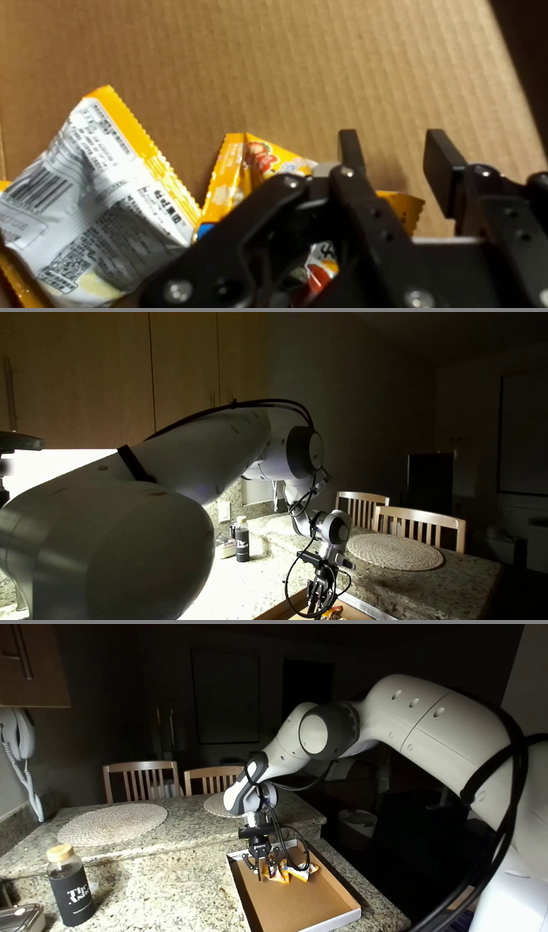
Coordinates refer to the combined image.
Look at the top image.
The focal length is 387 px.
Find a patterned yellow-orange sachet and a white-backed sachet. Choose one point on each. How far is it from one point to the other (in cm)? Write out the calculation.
Patterned yellow-orange sachet: at (257, 165), depth ≈ 18.4 cm
White-backed sachet: at (97, 203), depth ≈ 17.7 cm
Difference in the image plane ≈ 7.4 cm
Depth difference = 18.4 - 17.7 = 0.7 cm
Distance = sqrt(difference in the image plane^2 + depth difference^2) = sqrt(7.4^2 + 0.7^2) = 7.4 cm
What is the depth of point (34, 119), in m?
0.227
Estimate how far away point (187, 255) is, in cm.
8.9
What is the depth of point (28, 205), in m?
0.181
